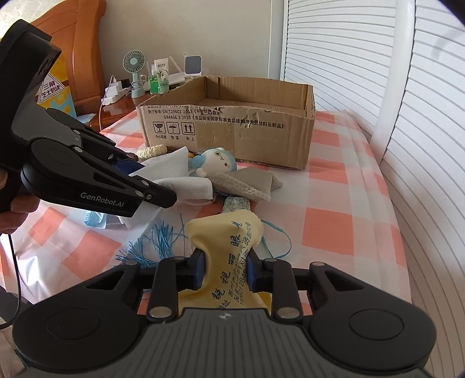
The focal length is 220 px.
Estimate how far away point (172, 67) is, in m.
0.886
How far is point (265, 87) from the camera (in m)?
0.434
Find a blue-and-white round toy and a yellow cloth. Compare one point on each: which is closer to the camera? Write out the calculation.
Blue-and-white round toy: at (215, 160), depth ~ 23.2 cm
Yellow cloth: at (226, 236), depth ~ 12.5 cm
Compare the depths: 12.5 < 23.2
Closer: yellow cloth
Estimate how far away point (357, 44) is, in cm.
36.1
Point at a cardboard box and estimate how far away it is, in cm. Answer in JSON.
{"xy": [260, 120], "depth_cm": 24.7}
